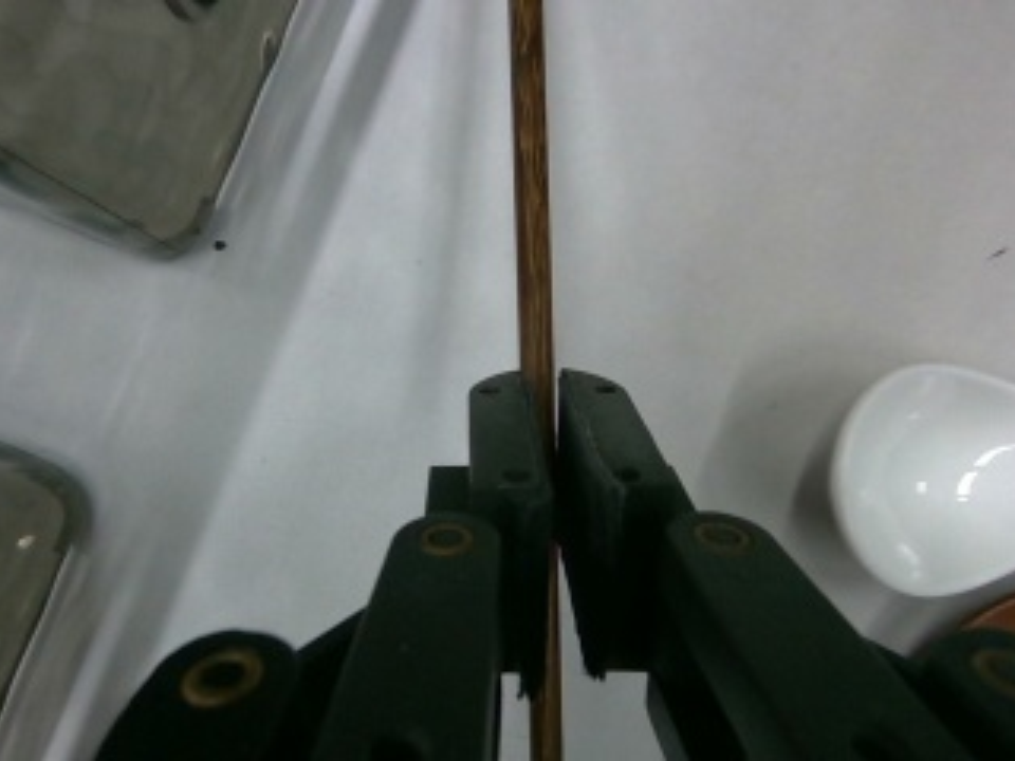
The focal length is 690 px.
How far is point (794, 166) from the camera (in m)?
0.144
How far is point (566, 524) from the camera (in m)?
0.093
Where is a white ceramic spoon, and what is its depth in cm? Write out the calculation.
Location: (981, 474)
Edges: (994, 378), (994, 578)
Span in pixels = 578 - 378 = 200 px
Real span ≈ 3.8 cm
Distance = focal length · real span / span in pixels = 690 · 3.8 / 200 = 13.1 cm
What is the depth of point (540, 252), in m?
0.141
